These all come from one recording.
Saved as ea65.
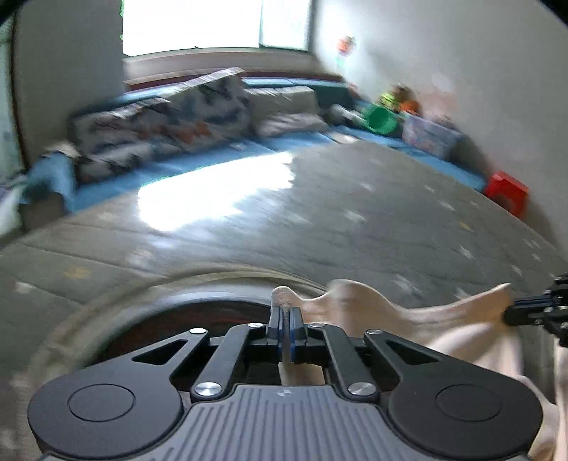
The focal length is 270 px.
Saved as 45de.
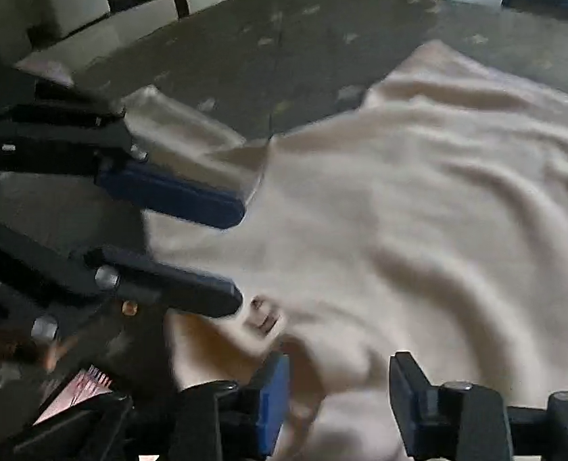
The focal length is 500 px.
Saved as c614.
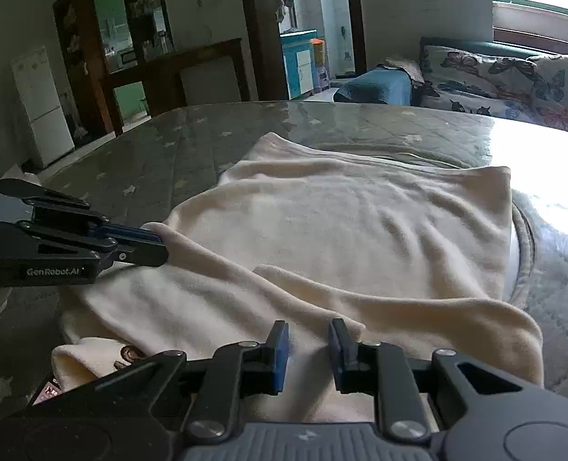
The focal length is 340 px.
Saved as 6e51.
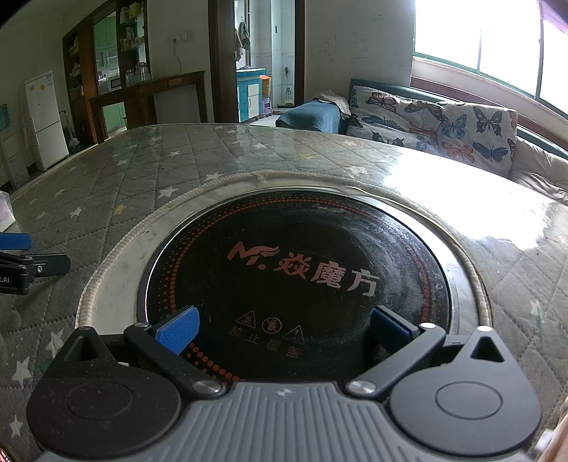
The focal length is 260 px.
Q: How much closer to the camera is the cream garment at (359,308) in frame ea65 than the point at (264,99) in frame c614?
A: 238.1 centimetres
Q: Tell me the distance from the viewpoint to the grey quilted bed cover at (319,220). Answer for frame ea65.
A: About 32.4 centimetres
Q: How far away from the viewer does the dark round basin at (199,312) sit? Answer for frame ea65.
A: About 21.0 centimetres
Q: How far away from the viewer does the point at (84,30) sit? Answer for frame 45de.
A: About 382.4 centimetres
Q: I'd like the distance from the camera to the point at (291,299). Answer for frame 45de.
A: About 24.0 centimetres
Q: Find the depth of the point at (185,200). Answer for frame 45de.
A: About 20.4 centimetres
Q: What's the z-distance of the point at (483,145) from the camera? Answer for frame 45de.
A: About 32.2 centimetres
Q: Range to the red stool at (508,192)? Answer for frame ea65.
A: About 126.5 centimetres
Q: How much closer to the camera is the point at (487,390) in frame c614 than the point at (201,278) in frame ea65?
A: 17.3 centimetres
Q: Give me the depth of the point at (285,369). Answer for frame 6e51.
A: About 12.6 centimetres
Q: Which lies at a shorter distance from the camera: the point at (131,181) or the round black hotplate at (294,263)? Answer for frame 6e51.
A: The round black hotplate at (294,263)
